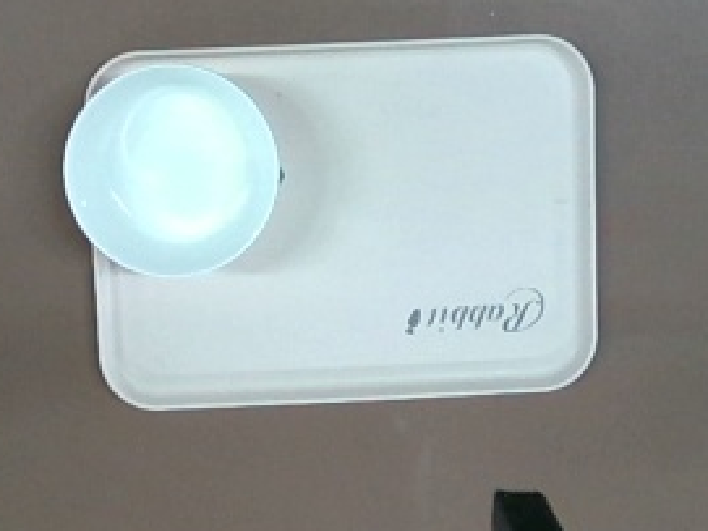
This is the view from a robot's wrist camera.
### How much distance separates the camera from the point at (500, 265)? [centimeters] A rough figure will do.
64

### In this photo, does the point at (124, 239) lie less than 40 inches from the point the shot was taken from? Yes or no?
yes

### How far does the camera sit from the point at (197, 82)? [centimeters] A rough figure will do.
56

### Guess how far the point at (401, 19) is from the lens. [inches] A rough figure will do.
24

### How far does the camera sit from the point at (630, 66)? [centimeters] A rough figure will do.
62

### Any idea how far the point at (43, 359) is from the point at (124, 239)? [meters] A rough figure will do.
0.11

